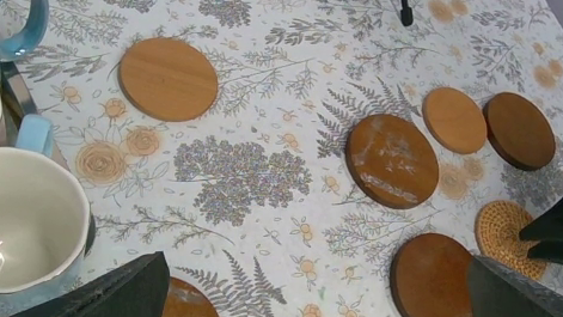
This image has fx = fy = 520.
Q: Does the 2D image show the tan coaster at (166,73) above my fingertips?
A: Yes
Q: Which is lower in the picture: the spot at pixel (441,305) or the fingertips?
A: The spot at pixel (441,305)
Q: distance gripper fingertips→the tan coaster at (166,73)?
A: Around 38.8 cm
